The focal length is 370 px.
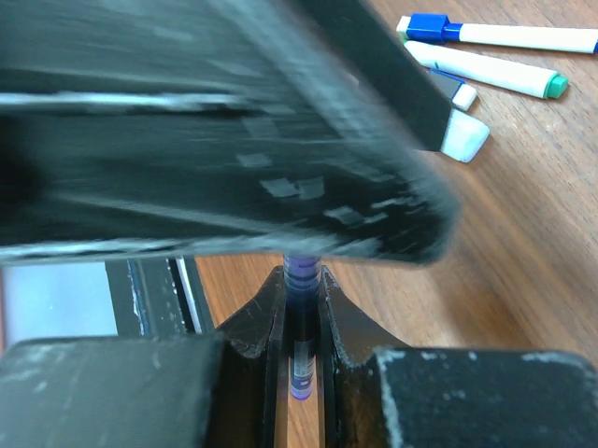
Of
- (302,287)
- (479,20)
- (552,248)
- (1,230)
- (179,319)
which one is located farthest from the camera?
(179,319)

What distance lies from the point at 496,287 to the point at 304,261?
0.461 feet

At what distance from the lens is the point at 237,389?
1.86 inches

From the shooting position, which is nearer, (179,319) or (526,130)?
(526,130)

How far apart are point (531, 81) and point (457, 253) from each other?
0.10 m

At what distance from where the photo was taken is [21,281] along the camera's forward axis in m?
0.59

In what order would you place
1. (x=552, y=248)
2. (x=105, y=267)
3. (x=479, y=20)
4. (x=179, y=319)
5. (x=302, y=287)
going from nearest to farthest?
(x=302, y=287) → (x=552, y=248) → (x=479, y=20) → (x=179, y=319) → (x=105, y=267)

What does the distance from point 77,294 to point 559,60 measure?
54.6cm

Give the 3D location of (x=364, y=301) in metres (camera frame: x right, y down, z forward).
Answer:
(0.038, 0.047, 0.239)

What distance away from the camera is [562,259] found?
0.18m

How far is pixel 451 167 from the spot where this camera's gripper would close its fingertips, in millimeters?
121

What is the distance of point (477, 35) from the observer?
205 millimetres

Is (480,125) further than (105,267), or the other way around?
(105,267)

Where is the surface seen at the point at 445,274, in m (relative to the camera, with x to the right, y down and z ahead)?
(0.080, 0.026, 0.211)

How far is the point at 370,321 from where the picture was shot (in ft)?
0.29

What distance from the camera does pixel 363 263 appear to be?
24.4 centimetres

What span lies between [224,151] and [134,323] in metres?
0.39

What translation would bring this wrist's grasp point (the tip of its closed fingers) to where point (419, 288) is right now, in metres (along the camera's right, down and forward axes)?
(0.069, 0.017, 0.070)

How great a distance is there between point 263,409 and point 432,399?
0.134 feet

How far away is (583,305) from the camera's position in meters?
0.17

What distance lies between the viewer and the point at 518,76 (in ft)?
0.62

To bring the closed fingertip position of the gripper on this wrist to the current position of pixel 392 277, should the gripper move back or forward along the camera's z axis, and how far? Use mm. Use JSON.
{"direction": "forward", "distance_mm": 80}

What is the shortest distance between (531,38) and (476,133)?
0.06 meters

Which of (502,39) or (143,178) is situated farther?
(502,39)

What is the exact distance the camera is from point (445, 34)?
0.703 ft

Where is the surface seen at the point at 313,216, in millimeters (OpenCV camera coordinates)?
(1, -2, 60)

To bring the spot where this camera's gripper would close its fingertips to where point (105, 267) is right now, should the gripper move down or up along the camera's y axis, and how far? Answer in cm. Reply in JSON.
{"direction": "down", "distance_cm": 2.7}
